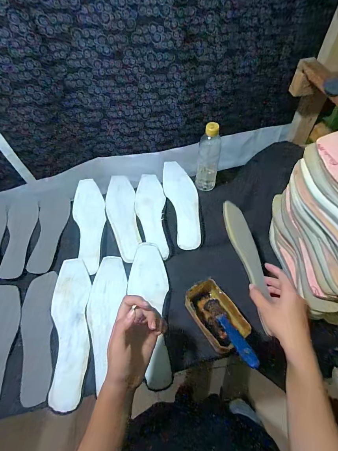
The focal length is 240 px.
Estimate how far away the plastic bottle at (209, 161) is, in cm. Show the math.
Opposite edges: (213, 121), (204, 191)
Physical size ≈ 17.5 cm
Size in pixels = √((213 − 204)² + (191 − 121)²) = 71 px
Depth = focal length × physical size / size in pixels = 240 × 17.5 / 71 = 59.2 cm
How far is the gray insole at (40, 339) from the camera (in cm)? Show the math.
Opposite edges: (39, 276), (33, 407)
Physical size ≈ 26.9 cm
Size in pixels = √((39 − 33)² + (407 − 276)²) = 131 px
Depth = focal length × physical size / size in pixels = 240 × 26.9 / 131 = 49.3 cm
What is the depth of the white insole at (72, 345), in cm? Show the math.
Opposite edges: (73, 258), (68, 412)
Physical size ≈ 31.6 cm
Size in pixels = √((73 − 68)² + (412 − 258)²) = 154 px
Depth = focal length × physical size / size in pixels = 240 × 31.6 / 154 = 49.2 cm
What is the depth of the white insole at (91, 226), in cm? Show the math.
Opposite edges: (84, 179), (94, 274)
Physical size ≈ 25.0 cm
Size in pixels = √((94 − 84)² + (274 − 179)²) = 96 px
Depth = focal length × physical size / size in pixels = 240 × 25.0 / 96 = 62.5 cm
